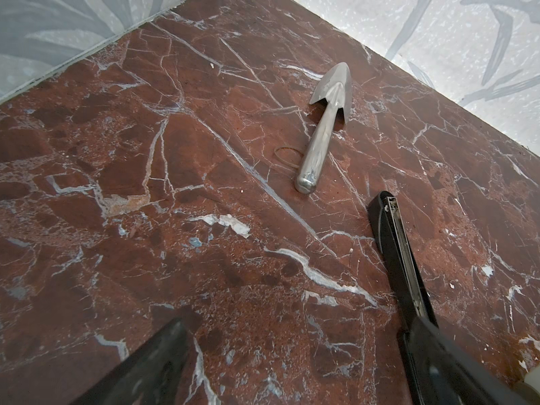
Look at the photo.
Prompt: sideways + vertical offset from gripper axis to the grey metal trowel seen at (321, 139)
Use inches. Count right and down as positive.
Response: (+1.2, -1.1)

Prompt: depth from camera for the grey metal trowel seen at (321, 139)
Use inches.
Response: 10.6

